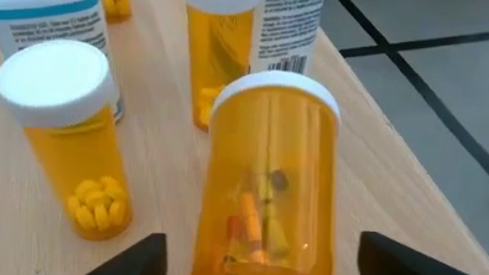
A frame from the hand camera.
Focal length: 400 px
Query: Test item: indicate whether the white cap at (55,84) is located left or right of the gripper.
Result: left
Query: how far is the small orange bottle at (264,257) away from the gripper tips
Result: 2.1 cm
